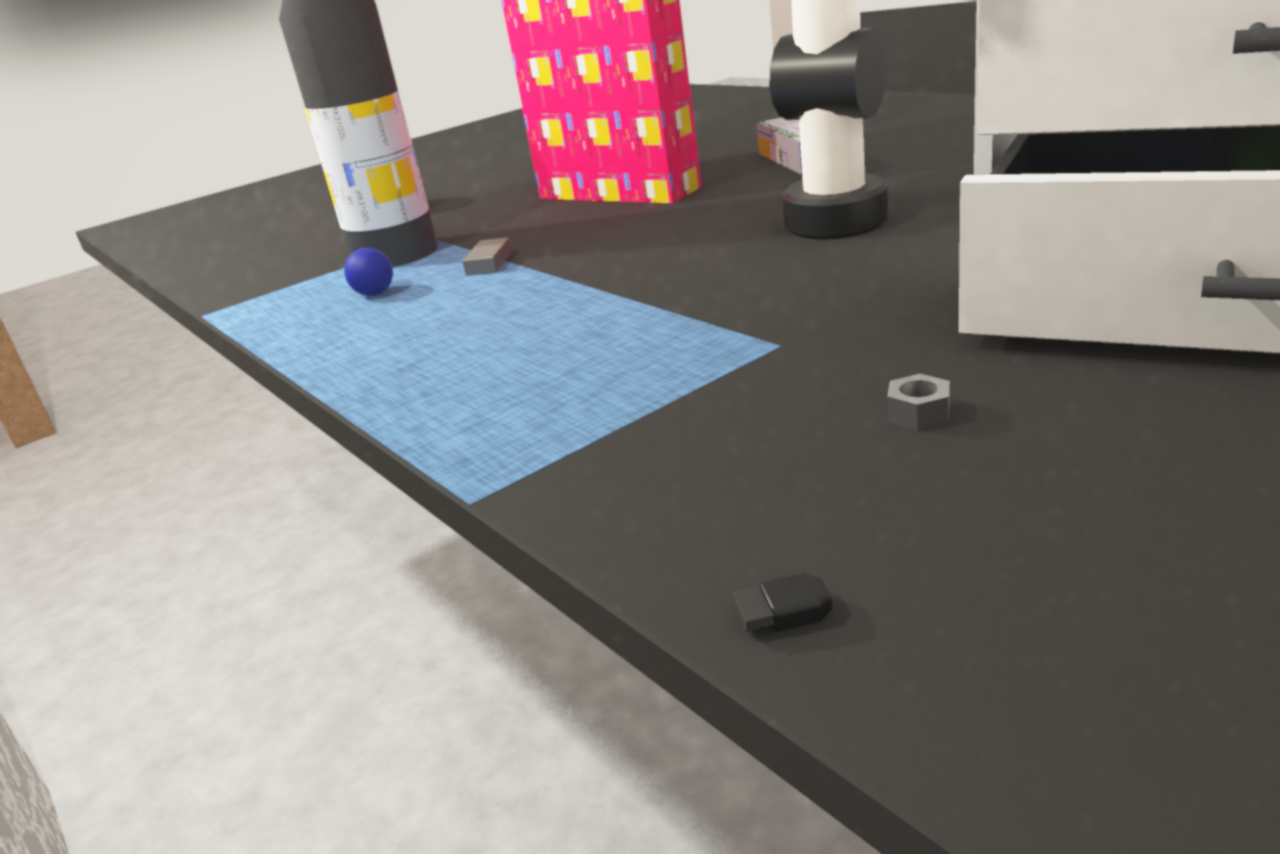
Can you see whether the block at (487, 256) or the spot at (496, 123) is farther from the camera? That would be the spot at (496, 123).
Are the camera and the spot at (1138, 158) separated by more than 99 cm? No
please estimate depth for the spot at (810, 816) Roughly 128.1 cm.
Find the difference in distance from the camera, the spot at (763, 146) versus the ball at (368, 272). That's about 26.7 cm.
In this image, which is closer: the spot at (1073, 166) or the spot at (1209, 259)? The spot at (1209, 259) is nearer the lens.
